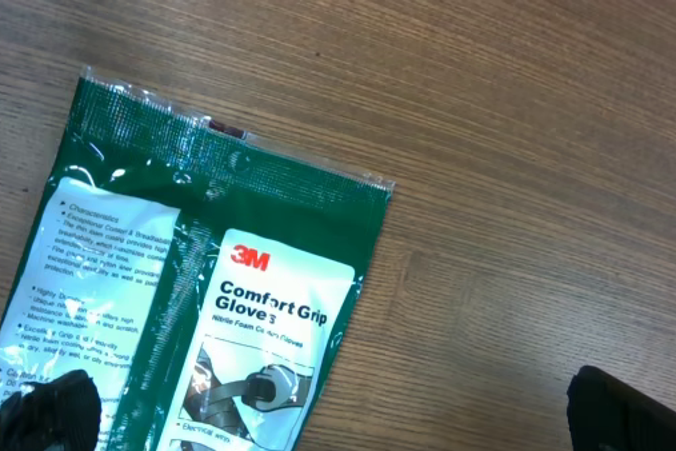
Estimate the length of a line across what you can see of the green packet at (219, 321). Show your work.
Actual size: about 14.2 cm
Edge pixels: (26, 249), (331, 364)
Apparent size = sqrt((331 - 26)^2 + (364 - 249)^2) = 326 px
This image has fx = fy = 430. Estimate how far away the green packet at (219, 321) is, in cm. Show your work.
Distance = focal length * actual size / apparent size = 430 * 14.2 / 326 = 18.7 cm
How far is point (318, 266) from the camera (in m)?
0.208
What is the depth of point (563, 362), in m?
0.238
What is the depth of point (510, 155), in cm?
23.2
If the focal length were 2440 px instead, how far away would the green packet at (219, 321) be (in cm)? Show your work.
Distance = focal length * actual size / apparent size = 2440 * 14.2 / 326 = 106.3 cm
